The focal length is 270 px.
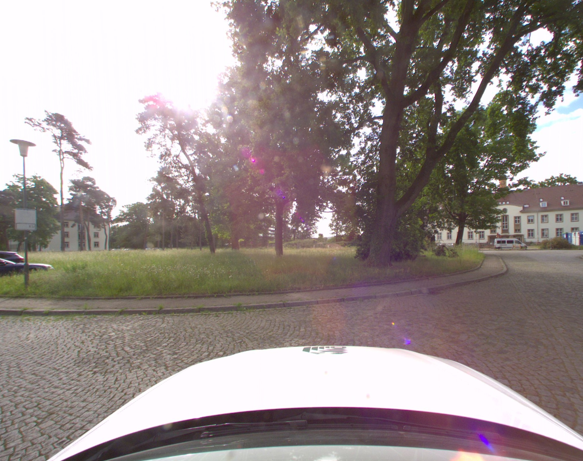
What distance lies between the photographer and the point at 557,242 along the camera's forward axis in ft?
133

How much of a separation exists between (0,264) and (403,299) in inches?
689

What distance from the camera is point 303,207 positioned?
918 centimetres

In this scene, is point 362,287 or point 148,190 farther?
point 148,190

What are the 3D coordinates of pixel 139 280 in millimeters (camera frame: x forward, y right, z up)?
(10168, -5353, -1778)

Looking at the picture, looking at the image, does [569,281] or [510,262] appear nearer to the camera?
[569,281]

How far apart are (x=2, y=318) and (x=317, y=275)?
911 centimetres

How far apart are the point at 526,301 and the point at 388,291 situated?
3.63m

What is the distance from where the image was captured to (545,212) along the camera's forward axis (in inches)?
2552

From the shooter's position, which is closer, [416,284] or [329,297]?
[329,297]

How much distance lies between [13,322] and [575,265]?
2457 cm

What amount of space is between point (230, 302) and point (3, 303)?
23.8 feet

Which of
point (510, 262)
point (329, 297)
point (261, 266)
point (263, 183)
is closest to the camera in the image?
point (329, 297)

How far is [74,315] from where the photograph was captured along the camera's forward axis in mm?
7469

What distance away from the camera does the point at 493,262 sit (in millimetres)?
17428

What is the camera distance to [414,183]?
45.3ft

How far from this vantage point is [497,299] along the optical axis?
6.63 m

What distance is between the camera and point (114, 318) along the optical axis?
6942 mm

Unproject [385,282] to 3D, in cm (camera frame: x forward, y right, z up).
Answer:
(981, 363, -198)

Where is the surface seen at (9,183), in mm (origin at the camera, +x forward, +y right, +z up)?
(67705, -61934, 10048)

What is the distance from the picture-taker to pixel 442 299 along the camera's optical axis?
7.20 m

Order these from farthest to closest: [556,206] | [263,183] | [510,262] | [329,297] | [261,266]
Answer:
[556,206] → [510,262] → [261,266] → [263,183] → [329,297]

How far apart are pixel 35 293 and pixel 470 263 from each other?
792 inches
